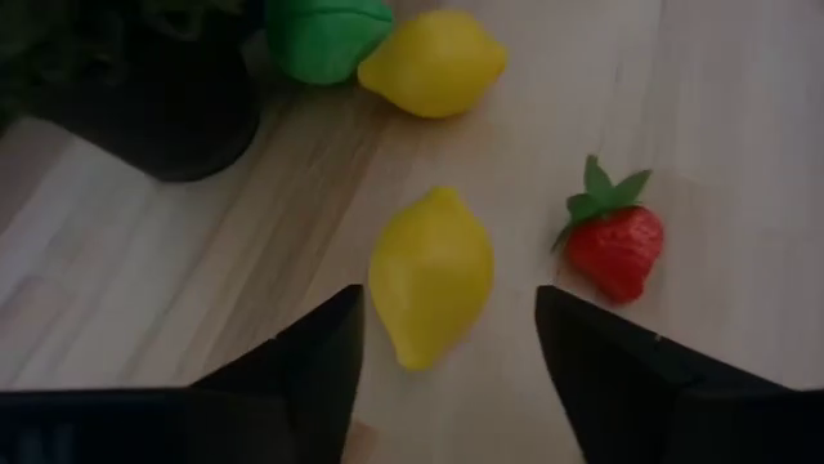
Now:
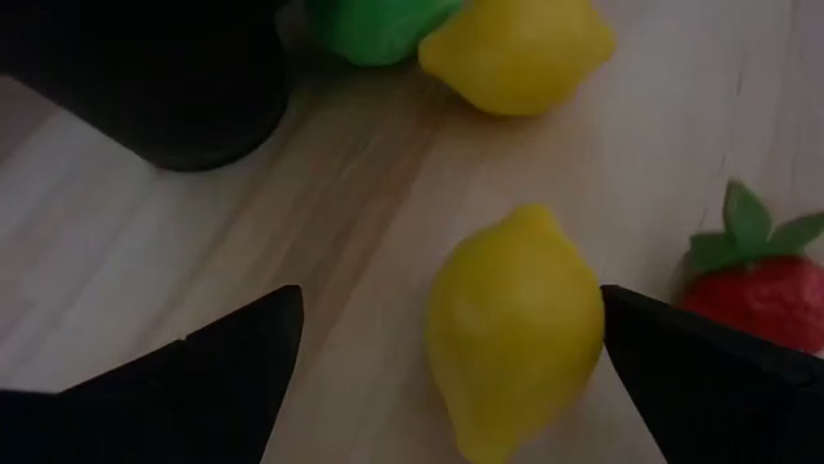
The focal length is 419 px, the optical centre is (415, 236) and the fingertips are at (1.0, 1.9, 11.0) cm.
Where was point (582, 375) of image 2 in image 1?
[479, 305]
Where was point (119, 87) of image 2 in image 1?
[132, 123]
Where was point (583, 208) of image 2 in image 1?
[493, 185]
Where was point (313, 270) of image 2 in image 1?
[288, 250]
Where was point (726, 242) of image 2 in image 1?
[587, 200]
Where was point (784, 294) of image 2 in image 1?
[618, 233]
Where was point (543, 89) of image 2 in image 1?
[456, 96]
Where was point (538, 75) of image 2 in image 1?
[449, 86]
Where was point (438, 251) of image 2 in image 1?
[384, 228]
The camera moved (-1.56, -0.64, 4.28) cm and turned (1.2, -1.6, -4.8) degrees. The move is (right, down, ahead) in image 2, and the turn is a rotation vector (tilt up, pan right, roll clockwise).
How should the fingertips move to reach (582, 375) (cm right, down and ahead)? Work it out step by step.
In image 1: (479, 305)
Lens distortion: small
Corrected for the turn = (479, 305) rotated by (-1.2, 1.6, 4.8) degrees = (485, 320)
Shift in x = 485 − 582 = -97 px
Pixels from centre = 485 − 415 = 70 px
Depth = (focal length × move right − pixels from centre × move ahead) / shift = (419 × (-1.56) − 70 × 4.28) / (-97) = (-653.64 − 299.6) / (-97) = -953.24 / (-97) = 9.8 cm
Right of the camera = (x − centre x) × depth / focal length = (582 − 415) × 9.8 / 419 = 3.9 cm
Down from the camera = (y − centre y) × depth / focal length = (375 − 236) × 9.8 / 419 = 3.3 cm
From the fingertips = (right, down, depth) − fingertips = (3.9, 3.3, 9.8) − (1.0, 1.9, 11.0) = (2.9, 1.4, -1.2) cm
Is that point where the fingertips would close? maybe
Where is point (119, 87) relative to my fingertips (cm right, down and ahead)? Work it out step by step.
In image 1: (132, 123)
Lens distortion: small
Corrected for the turn = (132, 123) rotated by (-1.2, 1.6, 4.8) degrees = (160, 112)
Shift in x = 160 − 119 = 41 px
Pixels from centre = 160 − 415 = -255 px
Depth = (focal length × move right − pixels from centre × move ahead) / shift = (419 × (-1.56) − (-255) × 4.28) / 41 = (-653.64 − (-1091.4)) / 41 = 437.76 / 41 = 10.7 cm
Right of the camera = (x − centre x) × depth / focal length = (119 − 415) × 10.7 / 419 = -7.6 cm
Down from the camera = (y − centre y) × depth / focal length = (87 − 236) × 10.7 / 419 = -3.8 cm
From the fingertips = (right, down, depth) − fingertips = (-7.6, -3.8, 10.7) − (1.0, 1.9, 11.0) = (-8.6, -5.7, -0.3) cm
Is that point where the fingertips would close? no
